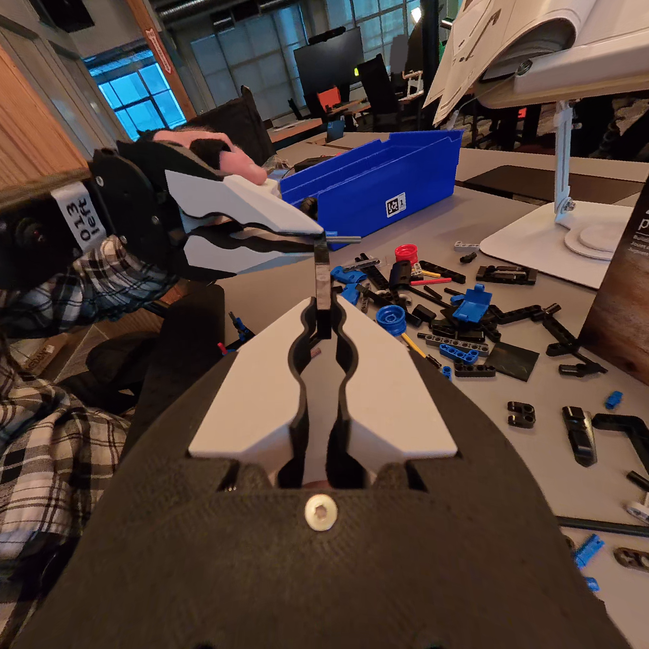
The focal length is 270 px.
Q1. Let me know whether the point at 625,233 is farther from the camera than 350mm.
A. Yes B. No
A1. B

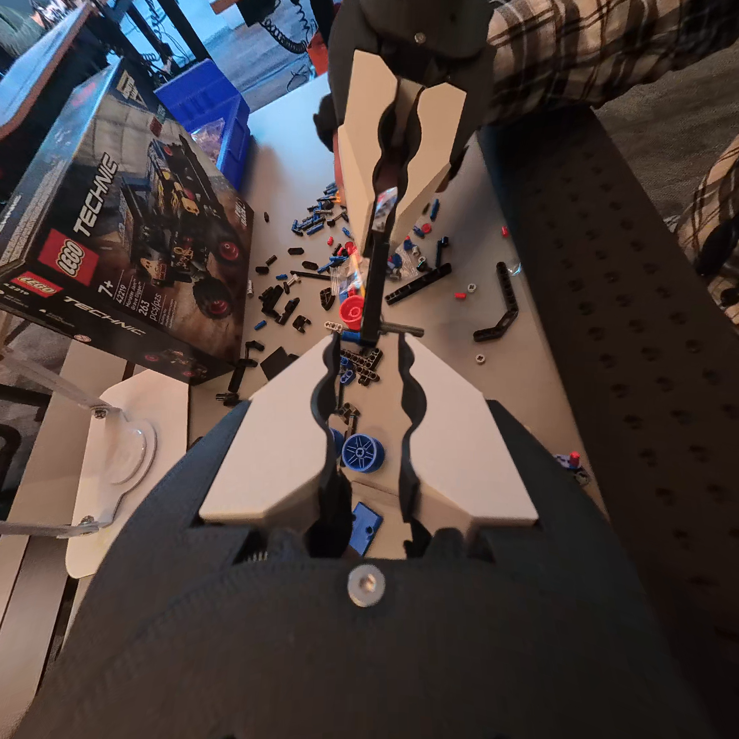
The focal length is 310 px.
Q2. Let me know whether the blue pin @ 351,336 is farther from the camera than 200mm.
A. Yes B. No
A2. B

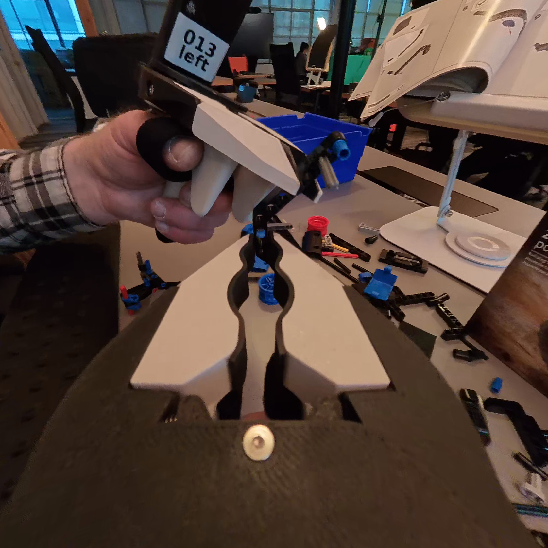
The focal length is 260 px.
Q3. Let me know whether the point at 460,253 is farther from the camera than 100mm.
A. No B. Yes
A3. B

